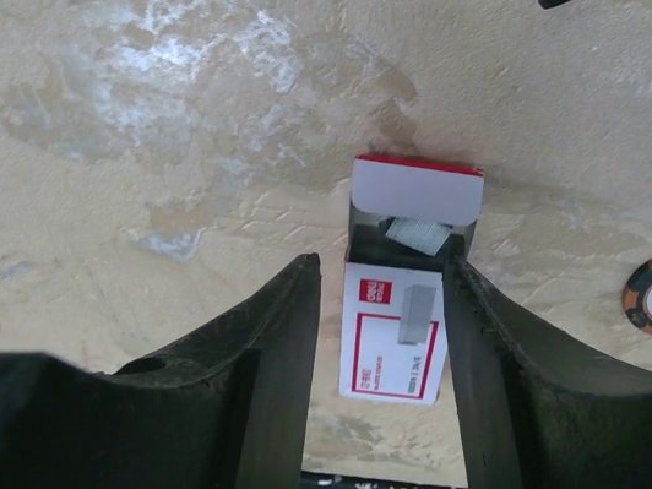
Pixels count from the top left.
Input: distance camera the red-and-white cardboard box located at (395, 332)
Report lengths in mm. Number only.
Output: 179
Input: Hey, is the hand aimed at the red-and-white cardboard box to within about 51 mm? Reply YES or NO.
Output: YES
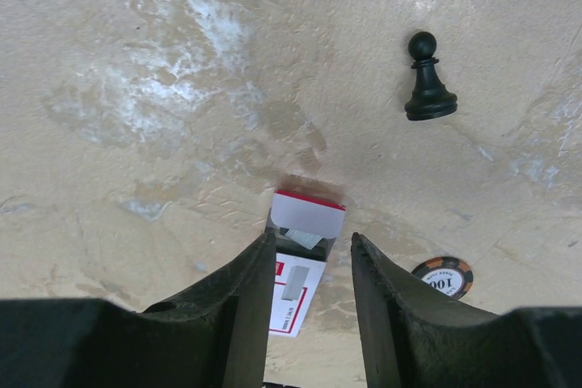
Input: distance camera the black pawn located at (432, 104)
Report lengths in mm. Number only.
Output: 138
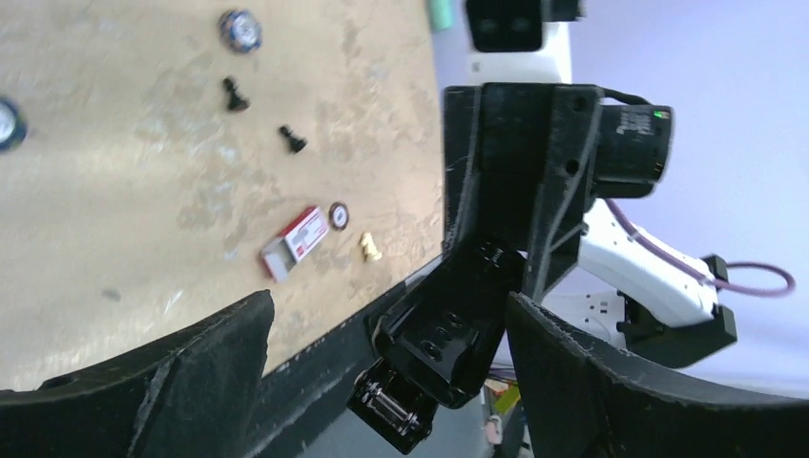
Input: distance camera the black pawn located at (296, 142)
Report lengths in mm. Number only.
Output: 478
